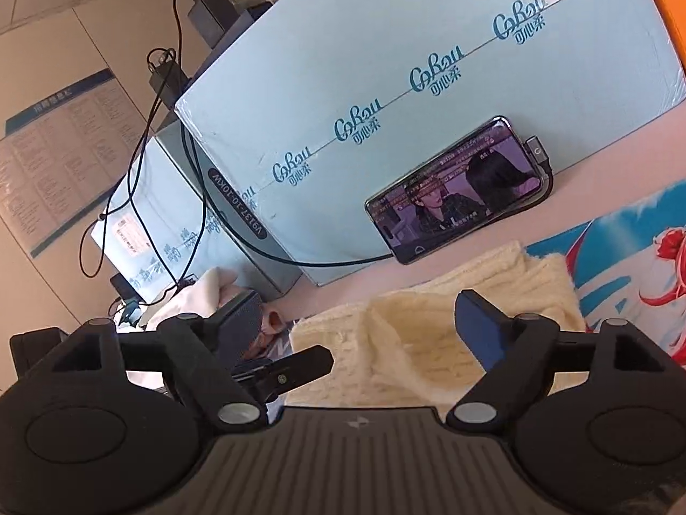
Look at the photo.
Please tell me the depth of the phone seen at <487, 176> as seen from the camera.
approx. 34.4 cm
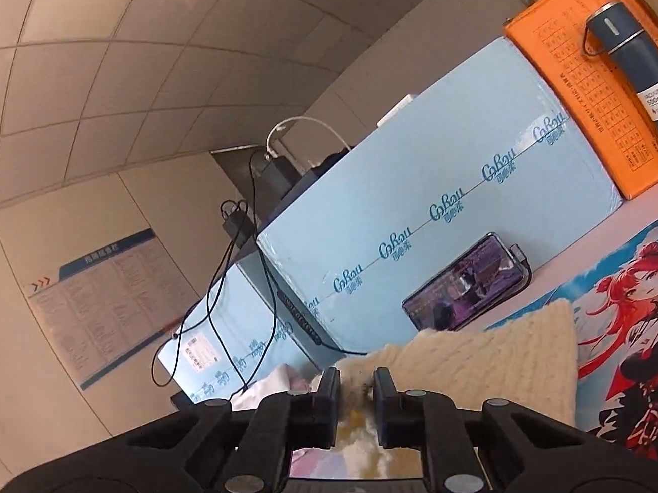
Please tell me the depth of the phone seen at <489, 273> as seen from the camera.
approx. 46.4 cm
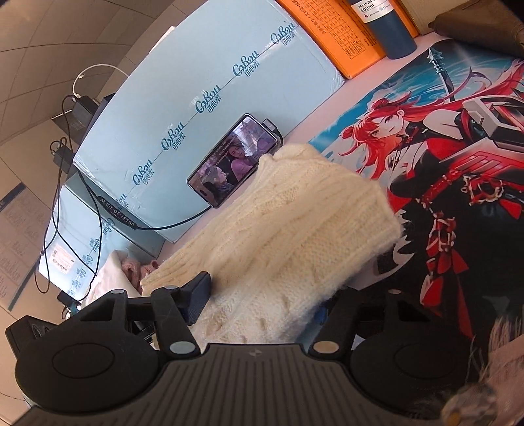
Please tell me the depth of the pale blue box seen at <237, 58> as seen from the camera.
approx. 34.1 cm
